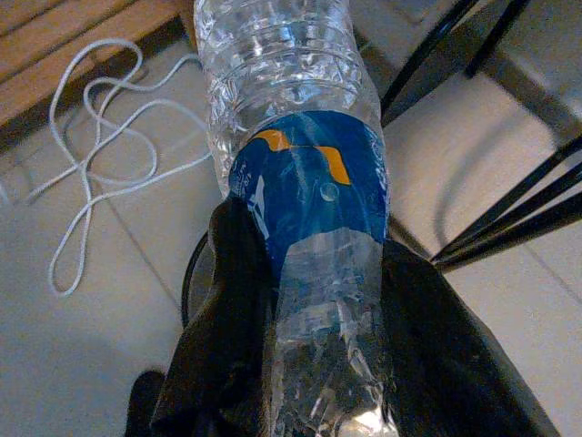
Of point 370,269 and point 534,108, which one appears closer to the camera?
point 370,269

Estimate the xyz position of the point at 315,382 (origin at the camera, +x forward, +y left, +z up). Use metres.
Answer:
(0.071, -0.005, -0.032)

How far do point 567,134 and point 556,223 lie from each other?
1.286ft

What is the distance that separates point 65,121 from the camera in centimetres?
73.1

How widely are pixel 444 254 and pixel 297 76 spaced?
49.6 centimetres

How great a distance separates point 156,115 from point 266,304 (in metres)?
0.745

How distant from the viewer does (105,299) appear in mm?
649

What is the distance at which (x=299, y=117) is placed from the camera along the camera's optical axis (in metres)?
0.092

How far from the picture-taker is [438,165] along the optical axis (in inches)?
24.01

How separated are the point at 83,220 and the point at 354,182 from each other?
731 millimetres

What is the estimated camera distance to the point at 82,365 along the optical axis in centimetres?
62.2

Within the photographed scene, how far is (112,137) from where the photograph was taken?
28.28 inches

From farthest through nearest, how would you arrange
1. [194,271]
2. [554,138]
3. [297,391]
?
[554,138] → [194,271] → [297,391]

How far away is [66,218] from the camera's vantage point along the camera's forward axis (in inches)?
27.28

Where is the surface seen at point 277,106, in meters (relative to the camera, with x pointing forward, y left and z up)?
(0.104, 0.004, 0.031)

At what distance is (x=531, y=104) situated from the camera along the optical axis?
638mm

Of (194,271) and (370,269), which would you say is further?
(194,271)

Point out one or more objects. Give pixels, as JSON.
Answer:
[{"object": "clear plastic bottle", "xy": [291, 155]}]
